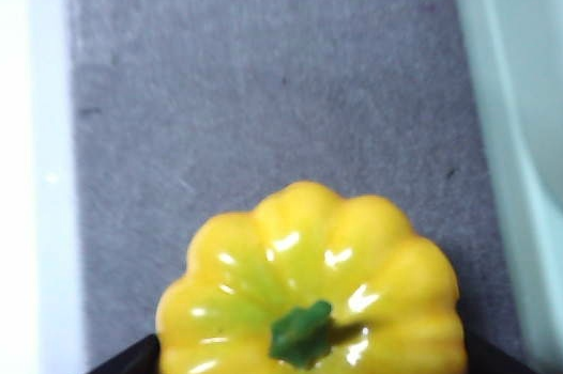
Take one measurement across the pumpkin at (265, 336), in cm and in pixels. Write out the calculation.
Real size ≈ 7.2 cm
Opposite edges: (158, 336), (463, 336)
Apparent size = 463 − 158 = 305 px
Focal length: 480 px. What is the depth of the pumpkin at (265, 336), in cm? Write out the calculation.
Depth = focal length × real size / apparent size = 480 × 7.2 / 305 = 11.3 cm
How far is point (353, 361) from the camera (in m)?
0.108
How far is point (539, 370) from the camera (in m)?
0.125
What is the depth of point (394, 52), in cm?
18.8
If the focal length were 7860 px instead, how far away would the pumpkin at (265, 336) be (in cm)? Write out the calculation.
Depth = focal length × real size / apparent size = 7860 × 7.2 / 305 = 185.5 cm
